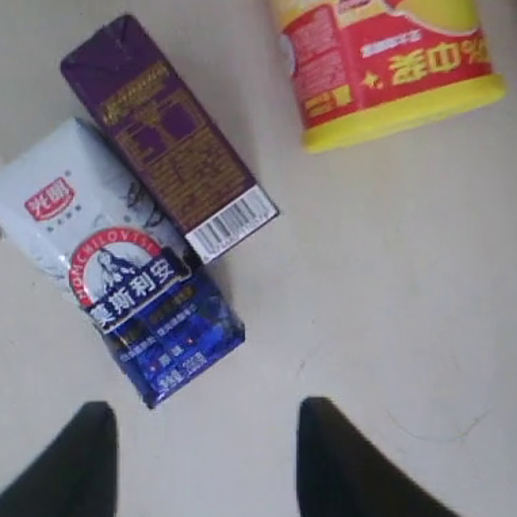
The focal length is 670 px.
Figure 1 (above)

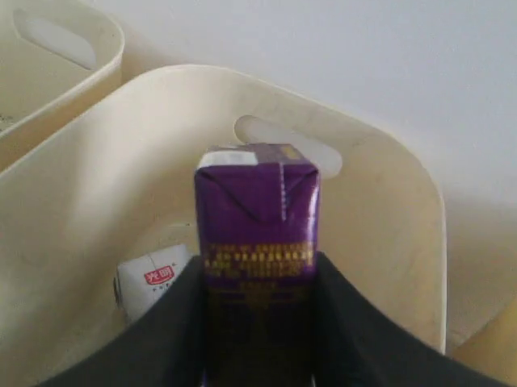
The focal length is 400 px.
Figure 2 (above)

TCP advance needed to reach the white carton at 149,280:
4.0 inches
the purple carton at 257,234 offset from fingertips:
right 0.0 inches; up 1.2 inches; back 1.0 inches
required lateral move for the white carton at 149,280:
left
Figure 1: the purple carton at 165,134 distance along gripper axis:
4.9 inches
